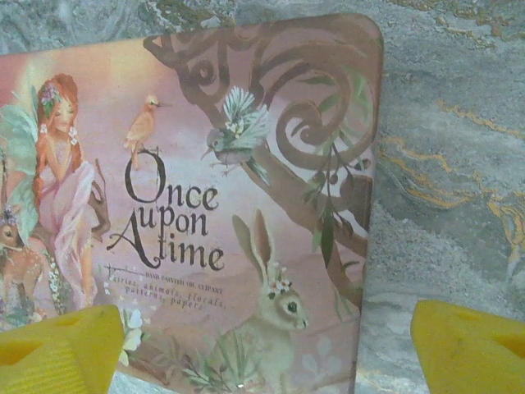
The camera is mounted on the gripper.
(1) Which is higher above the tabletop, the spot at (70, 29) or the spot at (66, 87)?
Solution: spot at (66, 87)
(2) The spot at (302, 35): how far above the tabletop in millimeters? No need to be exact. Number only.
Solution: 85
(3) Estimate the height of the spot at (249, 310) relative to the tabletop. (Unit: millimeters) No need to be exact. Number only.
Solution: 85
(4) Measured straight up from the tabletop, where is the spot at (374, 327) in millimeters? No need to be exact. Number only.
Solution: 0
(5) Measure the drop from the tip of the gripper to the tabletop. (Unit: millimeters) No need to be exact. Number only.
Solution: 129
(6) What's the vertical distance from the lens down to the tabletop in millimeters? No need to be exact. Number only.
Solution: 214
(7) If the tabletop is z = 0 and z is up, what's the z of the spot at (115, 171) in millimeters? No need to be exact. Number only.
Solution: 84
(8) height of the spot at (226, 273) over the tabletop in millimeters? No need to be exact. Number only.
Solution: 85
